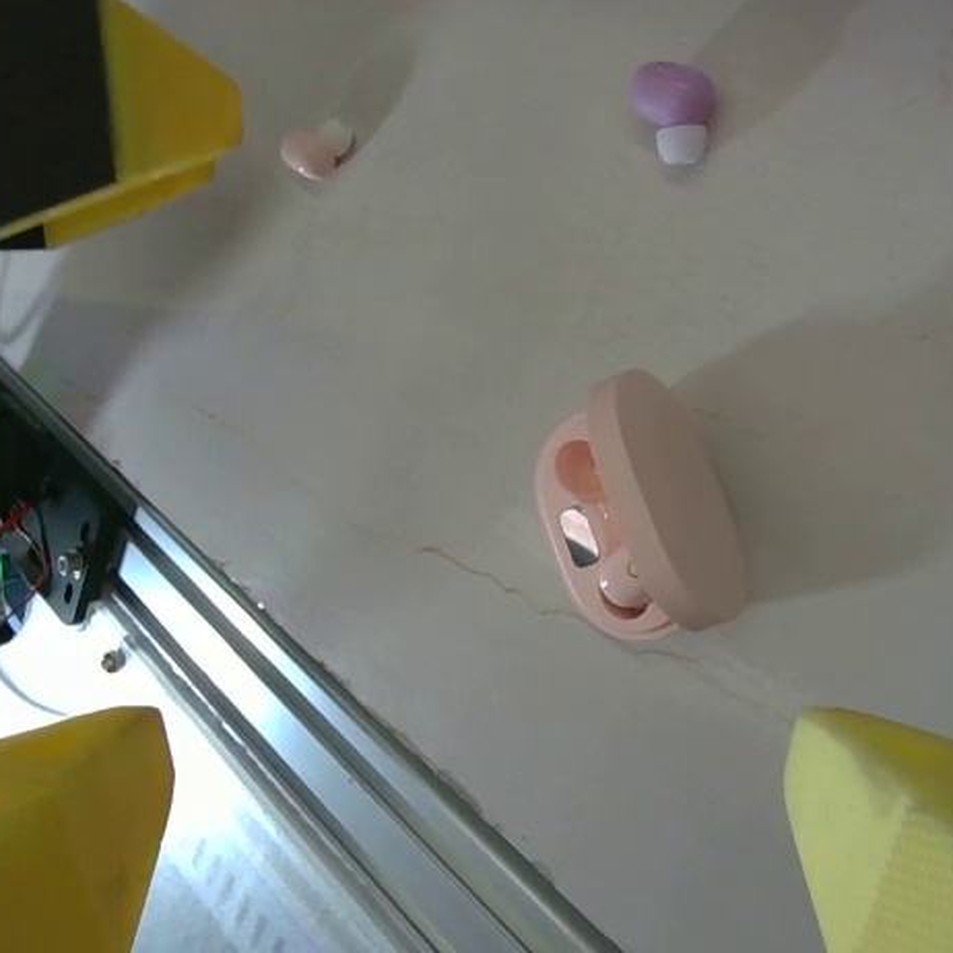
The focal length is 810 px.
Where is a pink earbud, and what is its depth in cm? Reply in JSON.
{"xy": [621, 597], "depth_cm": 20.1}
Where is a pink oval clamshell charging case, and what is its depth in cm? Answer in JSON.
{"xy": [626, 473], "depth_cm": 16.5}
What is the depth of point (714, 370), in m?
0.207
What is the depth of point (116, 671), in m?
0.380
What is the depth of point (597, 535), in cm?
20.8
